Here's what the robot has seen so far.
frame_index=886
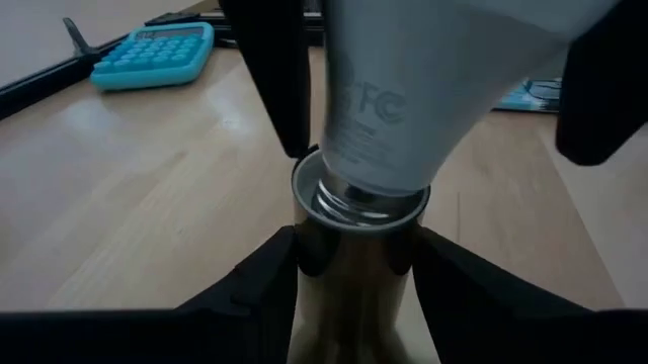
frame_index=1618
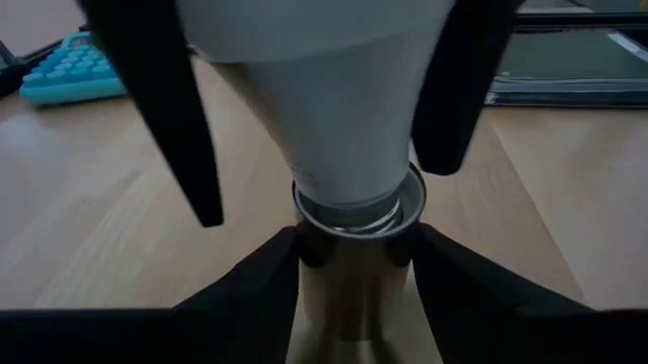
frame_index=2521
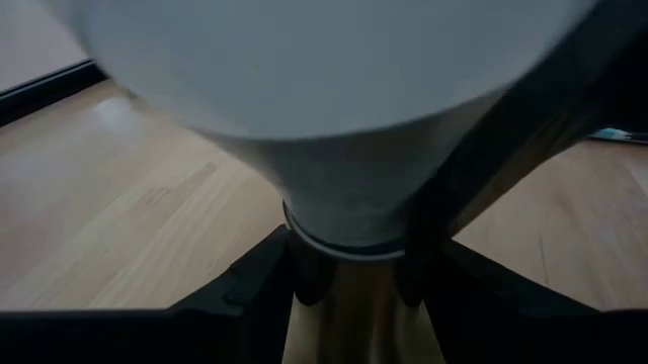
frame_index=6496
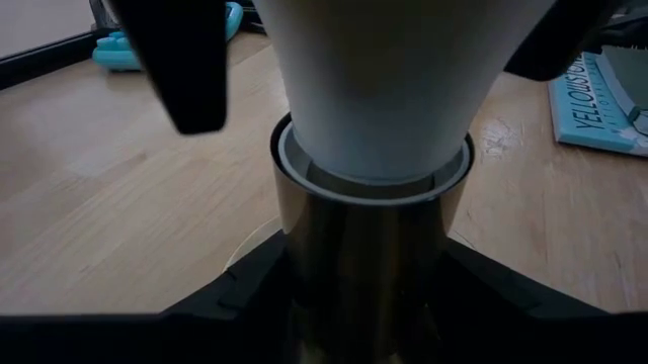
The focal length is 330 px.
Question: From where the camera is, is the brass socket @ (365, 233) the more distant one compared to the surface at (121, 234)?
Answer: Nope.

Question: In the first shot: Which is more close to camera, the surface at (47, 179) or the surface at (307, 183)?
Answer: The surface at (307, 183).

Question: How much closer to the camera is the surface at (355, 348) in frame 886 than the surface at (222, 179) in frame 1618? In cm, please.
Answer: 9.5 centimetres.

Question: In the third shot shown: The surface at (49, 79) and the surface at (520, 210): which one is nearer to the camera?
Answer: The surface at (520, 210).

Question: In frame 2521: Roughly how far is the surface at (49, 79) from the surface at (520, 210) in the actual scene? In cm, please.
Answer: About 40.5 centimetres.

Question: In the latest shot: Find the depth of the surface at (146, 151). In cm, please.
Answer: About 19.9 centimetres.

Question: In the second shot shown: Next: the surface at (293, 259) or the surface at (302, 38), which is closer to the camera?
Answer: The surface at (302, 38).

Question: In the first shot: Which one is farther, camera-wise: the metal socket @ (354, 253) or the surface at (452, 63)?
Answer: The metal socket @ (354, 253).

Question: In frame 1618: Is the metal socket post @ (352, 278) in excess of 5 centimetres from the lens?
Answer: Yep.

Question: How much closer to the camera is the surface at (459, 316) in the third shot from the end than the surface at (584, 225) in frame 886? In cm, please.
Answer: 10.2 centimetres.

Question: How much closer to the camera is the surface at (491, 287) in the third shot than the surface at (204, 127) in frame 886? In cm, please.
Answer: 21.4 centimetres.

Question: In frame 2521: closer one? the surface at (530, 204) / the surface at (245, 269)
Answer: The surface at (245, 269).

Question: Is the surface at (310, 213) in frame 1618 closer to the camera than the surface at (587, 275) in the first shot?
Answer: Yep.

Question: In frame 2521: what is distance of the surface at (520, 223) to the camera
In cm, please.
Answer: About 17.0 centimetres.

